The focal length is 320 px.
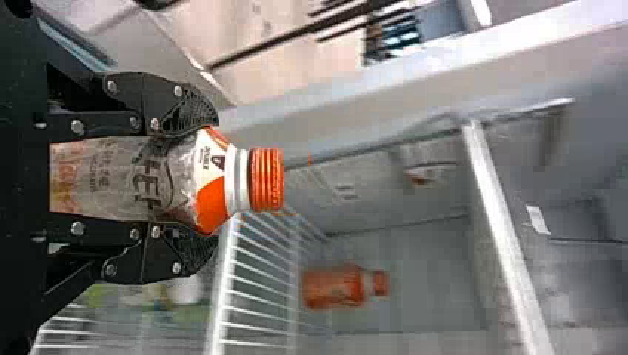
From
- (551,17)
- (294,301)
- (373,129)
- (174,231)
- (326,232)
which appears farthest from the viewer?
(326,232)

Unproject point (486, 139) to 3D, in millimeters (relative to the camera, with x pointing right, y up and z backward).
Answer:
(203, 44, -389)

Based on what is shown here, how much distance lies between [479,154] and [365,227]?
36.3cm

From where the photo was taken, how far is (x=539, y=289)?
20.34 inches

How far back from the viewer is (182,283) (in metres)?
0.43

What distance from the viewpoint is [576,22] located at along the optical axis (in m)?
0.27

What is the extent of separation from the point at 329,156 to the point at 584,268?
44.8 cm

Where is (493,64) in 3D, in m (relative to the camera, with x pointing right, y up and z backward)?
(0.161, 0.103, -0.293)

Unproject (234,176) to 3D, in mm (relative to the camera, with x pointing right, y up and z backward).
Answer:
(-40, 0, -153)

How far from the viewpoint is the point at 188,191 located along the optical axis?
0.15 m

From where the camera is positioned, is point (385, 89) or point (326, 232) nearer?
point (385, 89)

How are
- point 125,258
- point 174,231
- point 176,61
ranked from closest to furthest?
1. point 125,258
2. point 174,231
3. point 176,61

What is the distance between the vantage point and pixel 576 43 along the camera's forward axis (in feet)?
0.90

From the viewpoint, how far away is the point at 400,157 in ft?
1.38

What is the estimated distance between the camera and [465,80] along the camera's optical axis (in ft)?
1.01

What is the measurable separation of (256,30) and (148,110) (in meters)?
1.84

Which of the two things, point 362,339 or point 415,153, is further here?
point 362,339

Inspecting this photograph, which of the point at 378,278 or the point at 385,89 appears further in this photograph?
the point at 378,278

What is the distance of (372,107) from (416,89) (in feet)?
0.16

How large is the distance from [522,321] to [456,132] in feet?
0.69

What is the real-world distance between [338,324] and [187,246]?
539mm

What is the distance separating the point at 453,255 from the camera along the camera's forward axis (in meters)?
0.60

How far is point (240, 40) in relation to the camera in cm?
159.9
